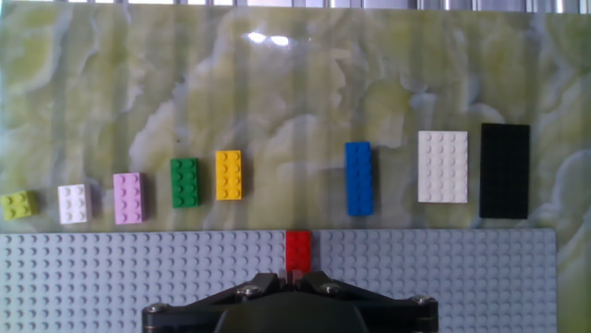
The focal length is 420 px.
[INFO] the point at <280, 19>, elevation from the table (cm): 0.0
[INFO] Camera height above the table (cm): 28.0
